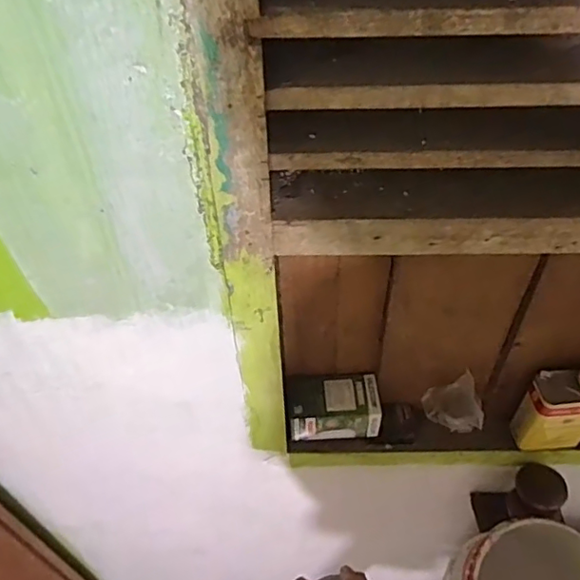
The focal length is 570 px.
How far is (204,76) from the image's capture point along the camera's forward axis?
48.9 centimetres

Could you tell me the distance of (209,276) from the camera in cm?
67.8

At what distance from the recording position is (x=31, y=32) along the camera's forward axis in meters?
0.461

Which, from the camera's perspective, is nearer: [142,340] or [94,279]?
[94,279]

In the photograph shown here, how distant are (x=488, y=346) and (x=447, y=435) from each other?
0.724ft

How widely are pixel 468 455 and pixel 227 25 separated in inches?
33.79

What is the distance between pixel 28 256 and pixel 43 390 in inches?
13.07

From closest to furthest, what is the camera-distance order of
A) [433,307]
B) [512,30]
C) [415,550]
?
[512,30], [433,307], [415,550]

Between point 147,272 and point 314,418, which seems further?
point 314,418

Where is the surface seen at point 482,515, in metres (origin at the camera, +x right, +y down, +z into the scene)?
(0.392, 0.460, 1.157)

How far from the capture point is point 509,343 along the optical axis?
2.984 feet

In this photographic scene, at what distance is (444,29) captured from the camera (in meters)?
0.469

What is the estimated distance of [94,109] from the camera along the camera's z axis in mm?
513

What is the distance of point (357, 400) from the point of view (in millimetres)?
979

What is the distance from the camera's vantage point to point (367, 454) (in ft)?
3.447

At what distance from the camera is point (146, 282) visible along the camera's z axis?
0.687 m

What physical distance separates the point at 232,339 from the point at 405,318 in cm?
27.7

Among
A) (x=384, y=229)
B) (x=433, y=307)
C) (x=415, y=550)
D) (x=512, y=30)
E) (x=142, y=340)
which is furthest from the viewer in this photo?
(x=415, y=550)

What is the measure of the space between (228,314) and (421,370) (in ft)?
1.313

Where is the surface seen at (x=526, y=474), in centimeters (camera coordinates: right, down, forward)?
(43.1, 33.7, 103.6)

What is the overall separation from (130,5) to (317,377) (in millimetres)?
689

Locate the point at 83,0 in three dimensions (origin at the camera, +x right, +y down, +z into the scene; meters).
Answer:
(-0.161, -0.225, 0.442)

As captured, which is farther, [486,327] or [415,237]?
[486,327]
